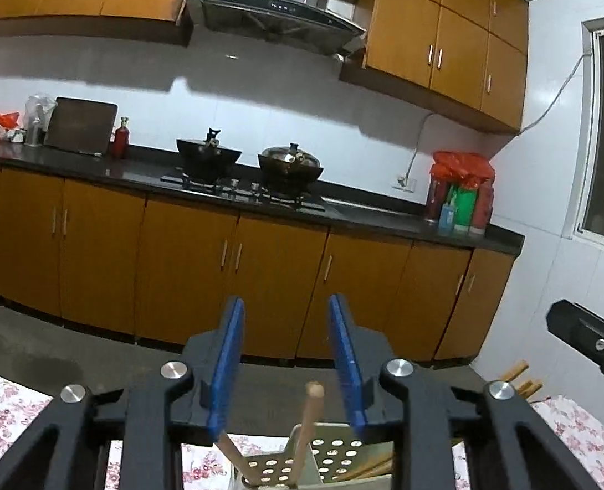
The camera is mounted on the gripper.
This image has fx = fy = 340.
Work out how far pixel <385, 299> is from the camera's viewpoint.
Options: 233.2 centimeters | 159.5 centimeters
159.5 centimeters
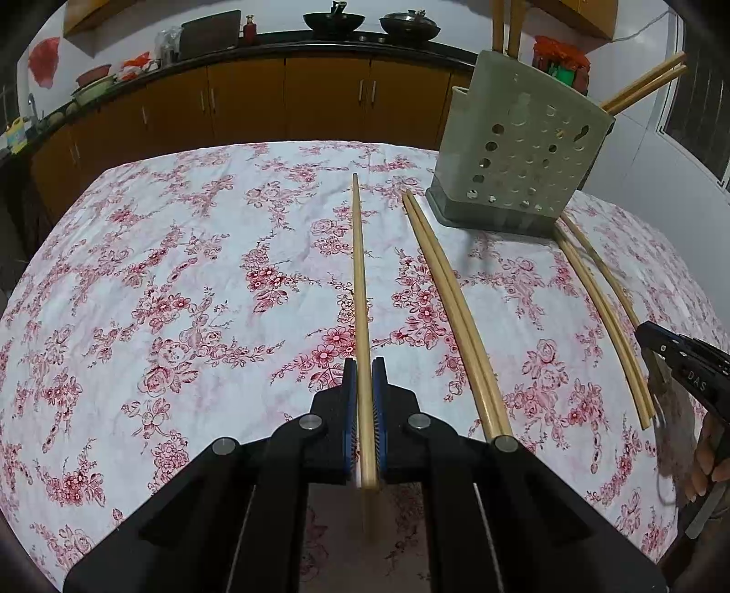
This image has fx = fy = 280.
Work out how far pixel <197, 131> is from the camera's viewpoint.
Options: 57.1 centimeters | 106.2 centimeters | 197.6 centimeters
106.2 centimeters
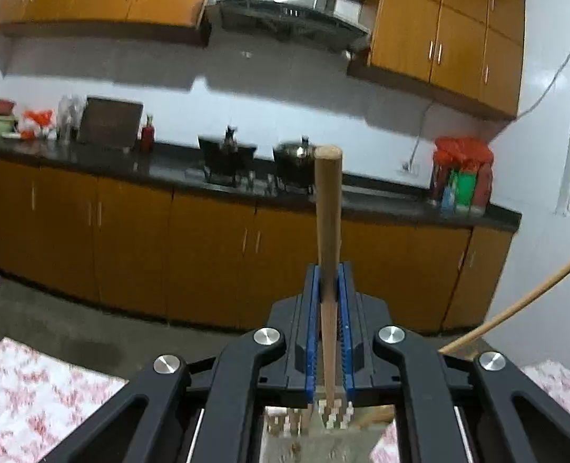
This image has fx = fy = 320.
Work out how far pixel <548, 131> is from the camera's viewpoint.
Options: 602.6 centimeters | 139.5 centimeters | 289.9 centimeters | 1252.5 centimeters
139.5 centimeters
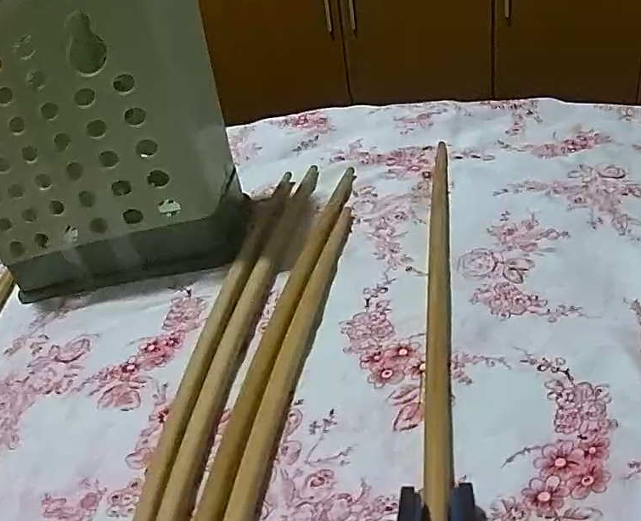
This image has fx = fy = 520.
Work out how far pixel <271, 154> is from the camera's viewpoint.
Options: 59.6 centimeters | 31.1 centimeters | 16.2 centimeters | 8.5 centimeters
31.1 centimeters
